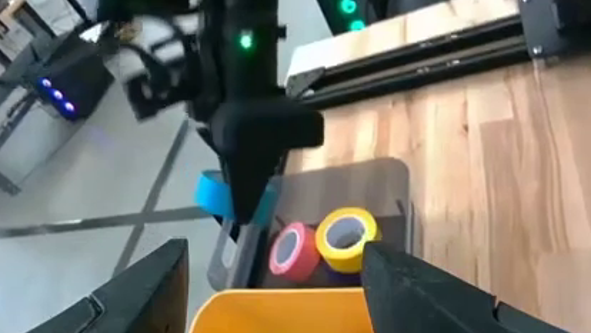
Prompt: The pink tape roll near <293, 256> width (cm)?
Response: 5.1 cm

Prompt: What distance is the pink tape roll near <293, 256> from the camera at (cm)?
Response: It's 46.4 cm away.

